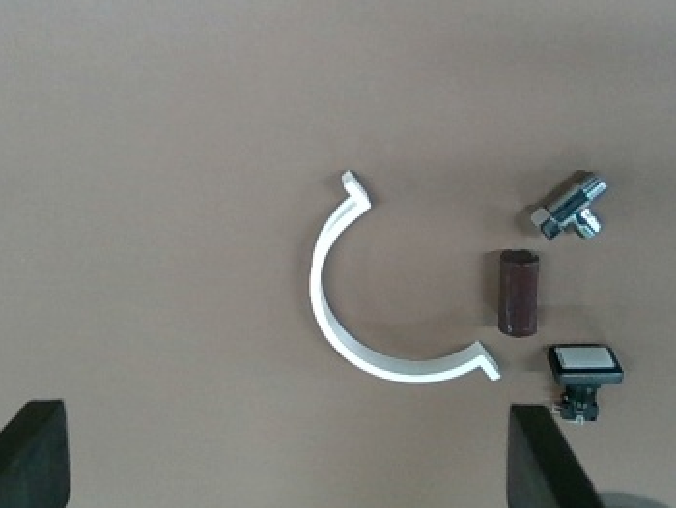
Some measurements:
If a conveyor moved the brown cylinder at x=518, y=265 sideways until it reached the gripper, would it carry the brown cylinder at x=518, y=265 right or left in the camera image?
[A] left [B] right
[A] left
Which side of the brown cylinder at x=518, y=265 would you tap to send it toward the middle of the picture, right or left?
[A] right [B] left
[A] right
